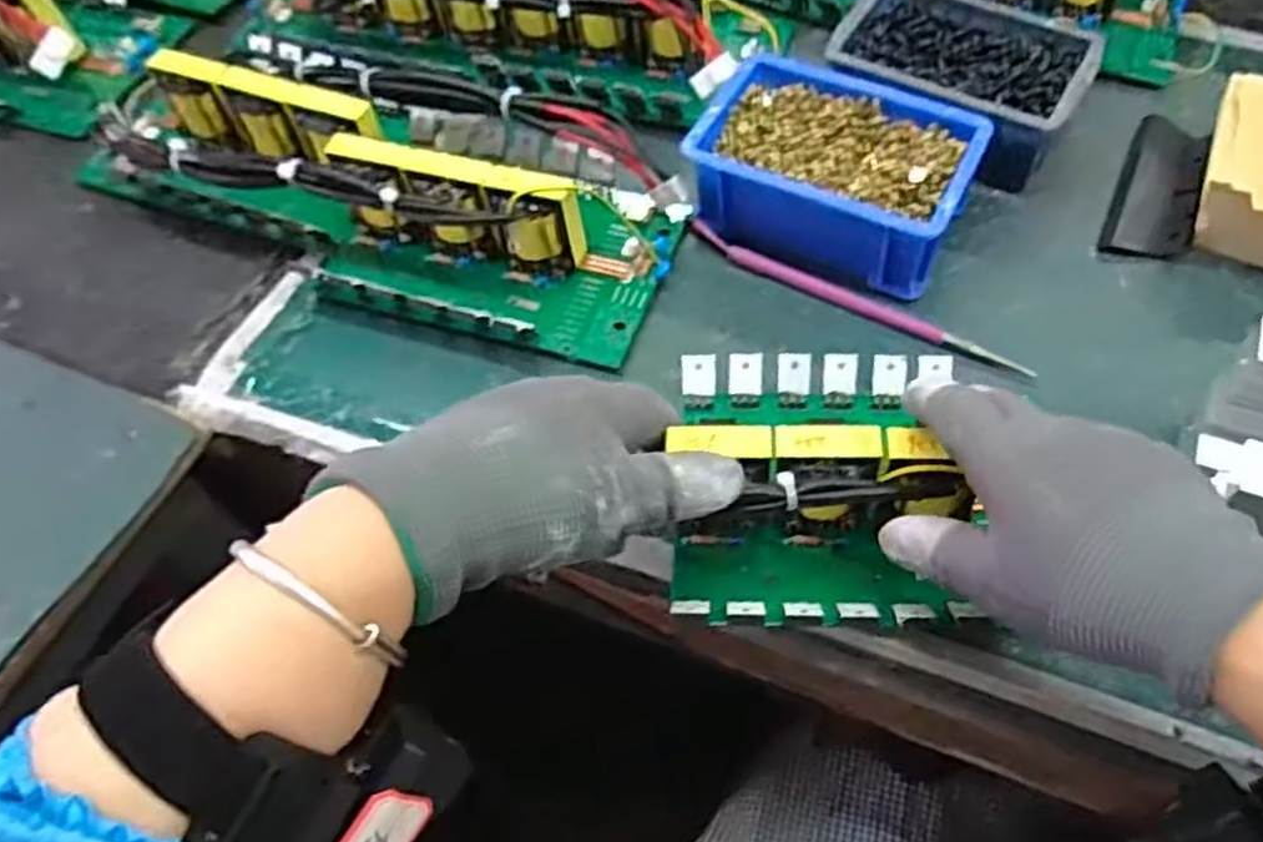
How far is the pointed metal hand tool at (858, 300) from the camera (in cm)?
48.0
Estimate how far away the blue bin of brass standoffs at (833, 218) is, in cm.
49.4
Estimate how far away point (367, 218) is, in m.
0.47
